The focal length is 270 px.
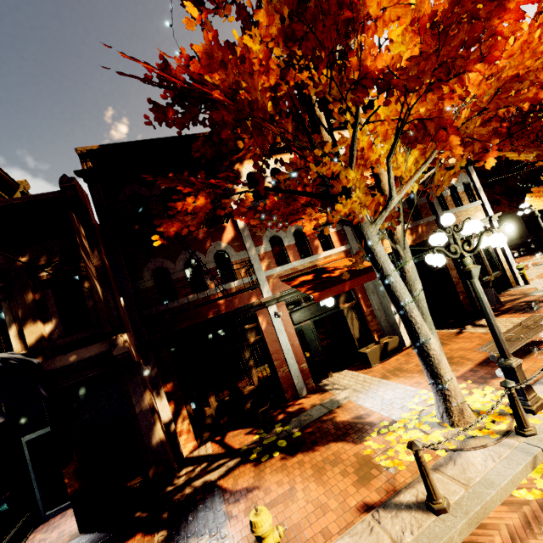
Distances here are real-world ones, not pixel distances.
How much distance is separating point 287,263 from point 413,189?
5.38 metres

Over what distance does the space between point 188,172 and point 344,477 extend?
9269 mm

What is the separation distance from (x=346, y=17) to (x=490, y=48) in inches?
62.5

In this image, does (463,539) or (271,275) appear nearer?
(463,539)

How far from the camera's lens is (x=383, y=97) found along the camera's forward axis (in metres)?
3.75

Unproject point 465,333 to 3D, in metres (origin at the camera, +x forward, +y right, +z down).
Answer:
(9.09, 6.49, 2.09)

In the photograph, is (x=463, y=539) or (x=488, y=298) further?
(x=488, y=298)

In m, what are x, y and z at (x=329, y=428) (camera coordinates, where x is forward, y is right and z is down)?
(6.43, 1.38, 3.71)

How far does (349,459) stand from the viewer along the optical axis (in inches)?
202

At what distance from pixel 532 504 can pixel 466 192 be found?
12942mm

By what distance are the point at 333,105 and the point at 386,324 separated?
8.42m

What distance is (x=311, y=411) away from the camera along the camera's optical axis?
7.54m

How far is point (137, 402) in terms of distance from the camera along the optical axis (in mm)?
6621

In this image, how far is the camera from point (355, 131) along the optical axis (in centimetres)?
392

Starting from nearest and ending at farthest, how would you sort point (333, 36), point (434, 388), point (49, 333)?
1. point (333, 36)
2. point (434, 388)
3. point (49, 333)

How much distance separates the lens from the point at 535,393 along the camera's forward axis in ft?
15.4

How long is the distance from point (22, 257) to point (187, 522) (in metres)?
6.80

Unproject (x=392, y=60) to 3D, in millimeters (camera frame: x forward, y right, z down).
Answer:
(3348, 1491, -2600)

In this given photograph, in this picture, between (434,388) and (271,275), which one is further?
(271,275)

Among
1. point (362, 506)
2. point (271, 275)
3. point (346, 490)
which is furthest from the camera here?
point (271, 275)

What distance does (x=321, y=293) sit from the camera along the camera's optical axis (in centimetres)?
770

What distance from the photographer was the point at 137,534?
205 inches

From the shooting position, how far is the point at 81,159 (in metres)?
8.11
